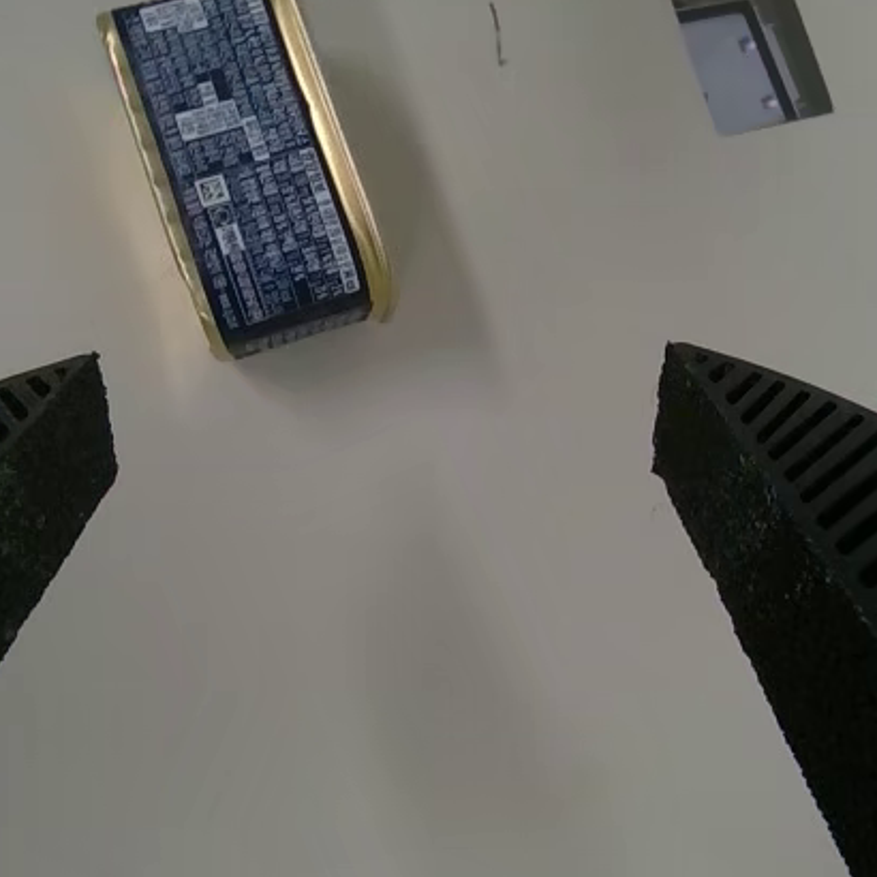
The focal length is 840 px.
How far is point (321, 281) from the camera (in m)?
0.216
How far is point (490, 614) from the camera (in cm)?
26.4
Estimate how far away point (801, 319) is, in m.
0.299
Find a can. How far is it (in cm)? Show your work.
Pixel: (251, 170)
Opposite edges: (154, 198), (341, 132)
Apparent size = √((341 − 154)² + (198 − 132)²) = 198 px
True size ≈ 5.0 cm
Distance = focal length × true size ÷ apparent size = 840 × 5.0 ÷ 198 = 21.2 cm
